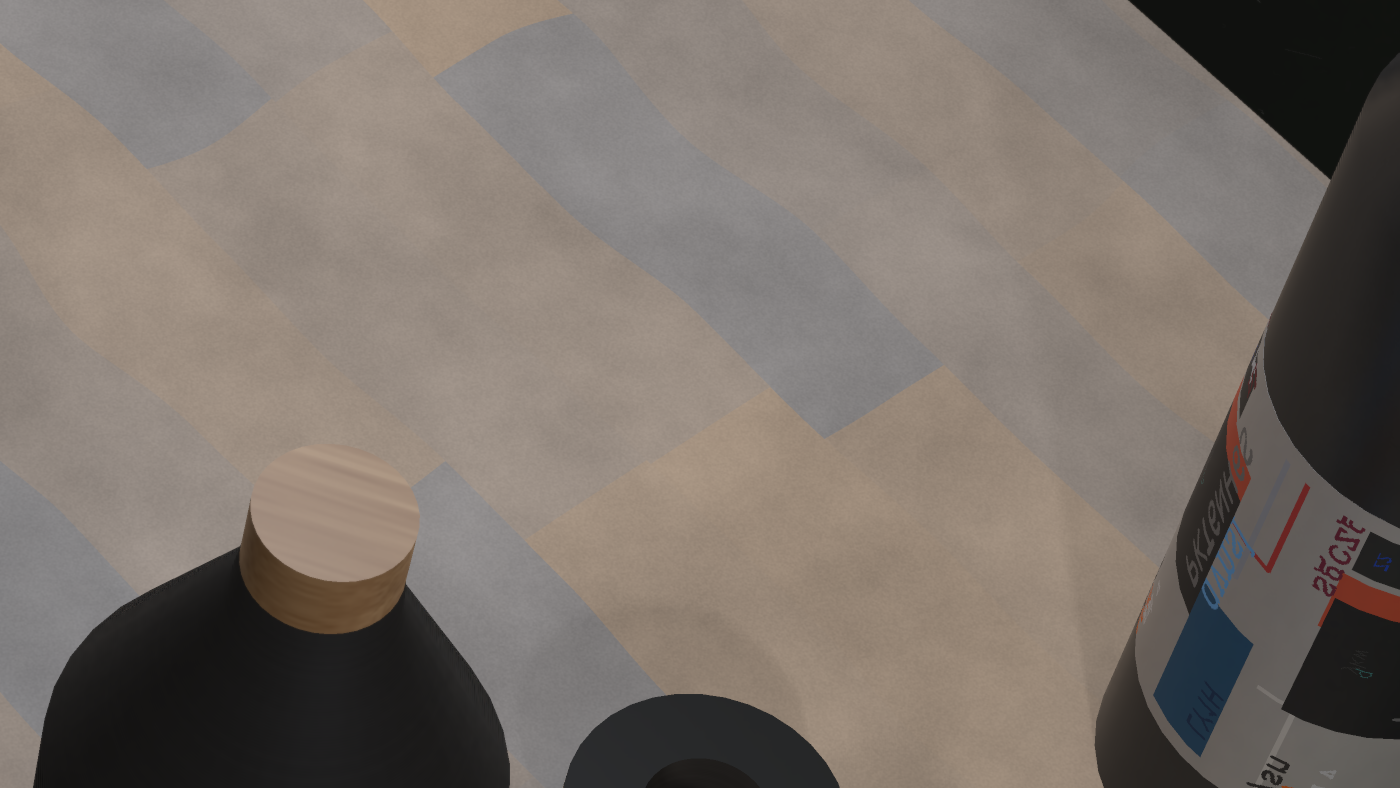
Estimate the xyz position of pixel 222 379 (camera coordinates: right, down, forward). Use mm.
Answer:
(-120, -4, 1350)

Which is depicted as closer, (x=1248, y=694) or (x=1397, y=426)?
(x=1397, y=426)

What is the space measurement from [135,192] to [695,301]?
0.483 ft

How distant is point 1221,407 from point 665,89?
6.75 inches

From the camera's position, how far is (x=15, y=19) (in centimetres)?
140.9

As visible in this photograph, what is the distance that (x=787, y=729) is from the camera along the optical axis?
129.4cm

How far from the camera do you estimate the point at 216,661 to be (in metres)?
0.96

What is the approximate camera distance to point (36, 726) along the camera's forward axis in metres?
1.28

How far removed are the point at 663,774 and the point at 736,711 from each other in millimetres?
25

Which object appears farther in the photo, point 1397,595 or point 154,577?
point 154,577

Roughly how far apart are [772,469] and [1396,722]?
0.640 ft

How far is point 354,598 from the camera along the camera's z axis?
3.081 feet

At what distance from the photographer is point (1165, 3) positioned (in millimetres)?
2404

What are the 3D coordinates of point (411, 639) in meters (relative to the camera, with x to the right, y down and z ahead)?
(-0.052, 0.044, 0.967)

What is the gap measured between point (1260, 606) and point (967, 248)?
0.22m

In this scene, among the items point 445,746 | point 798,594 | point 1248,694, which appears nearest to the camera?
point 445,746

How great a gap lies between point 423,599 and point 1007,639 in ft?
0.48

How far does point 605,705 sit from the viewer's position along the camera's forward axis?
1312mm

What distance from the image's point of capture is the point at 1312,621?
48.24 inches

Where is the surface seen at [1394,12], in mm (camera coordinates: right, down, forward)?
(314, -172, 2428)

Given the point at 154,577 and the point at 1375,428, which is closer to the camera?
the point at 1375,428

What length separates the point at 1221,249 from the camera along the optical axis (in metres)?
1.44

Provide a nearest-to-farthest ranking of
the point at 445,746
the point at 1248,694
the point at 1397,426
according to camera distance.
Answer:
the point at 445,746 < the point at 1397,426 < the point at 1248,694
